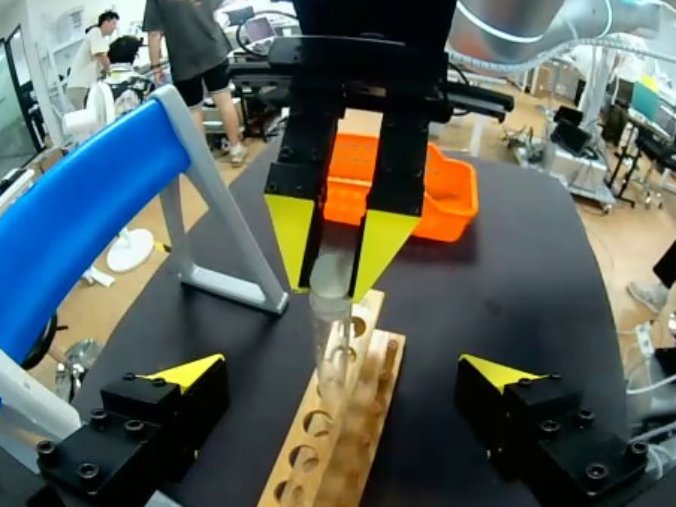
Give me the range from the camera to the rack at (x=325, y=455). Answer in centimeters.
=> About 19.4 centimeters.
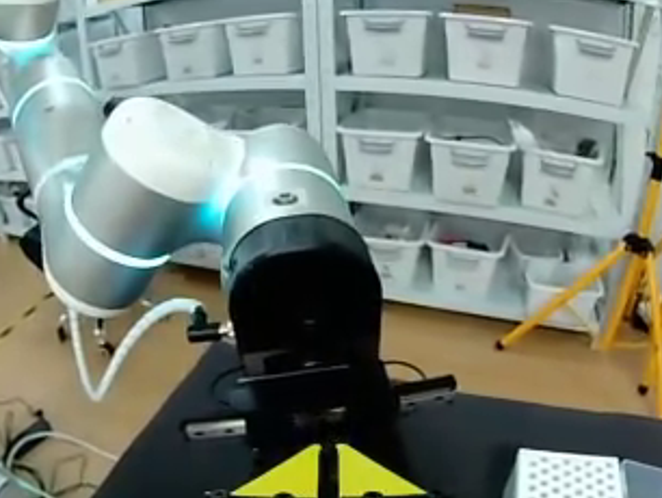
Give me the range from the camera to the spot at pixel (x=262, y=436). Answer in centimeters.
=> About 19.5 centimeters.
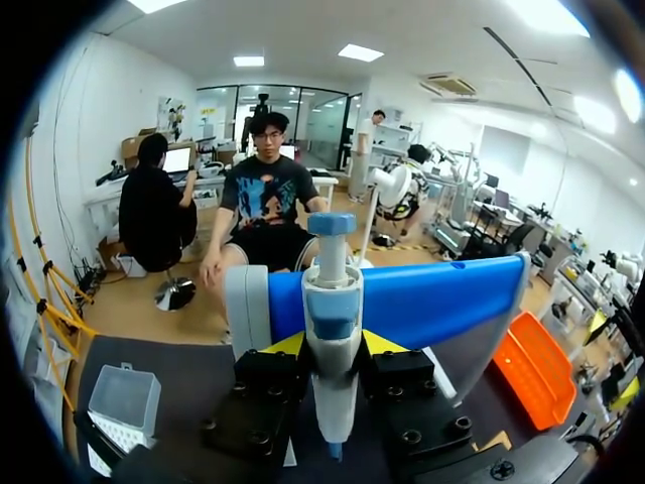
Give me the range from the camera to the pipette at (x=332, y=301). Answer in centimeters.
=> About 8.1 centimeters.
